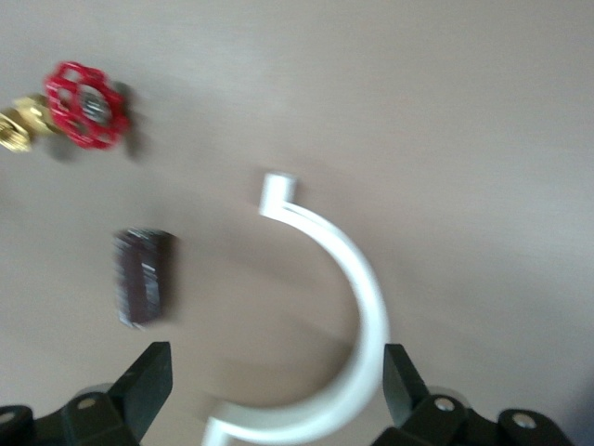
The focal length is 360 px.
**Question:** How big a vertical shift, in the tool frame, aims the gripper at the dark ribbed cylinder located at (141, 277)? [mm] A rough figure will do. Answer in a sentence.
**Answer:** Viewed through the wrist-mounted camera, the dark ribbed cylinder located at (141, 277) is displaced vertically from the gripper's boresight by 21 mm up.

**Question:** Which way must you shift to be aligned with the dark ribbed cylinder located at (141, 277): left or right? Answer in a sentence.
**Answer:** Relative to my fingers, the dark ribbed cylinder located at (141, 277) is on my left.

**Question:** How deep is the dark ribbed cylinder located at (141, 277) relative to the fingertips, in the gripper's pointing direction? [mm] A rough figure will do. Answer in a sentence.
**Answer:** The gripper's remaining advance to be level with the dark ribbed cylinder located at (141, 277) is 80 mm.

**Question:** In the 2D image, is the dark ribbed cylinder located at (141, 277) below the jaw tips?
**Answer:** No.

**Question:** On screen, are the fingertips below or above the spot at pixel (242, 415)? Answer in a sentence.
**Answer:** The fingertips appear above the spot at pixel (242, 415) in the picture.

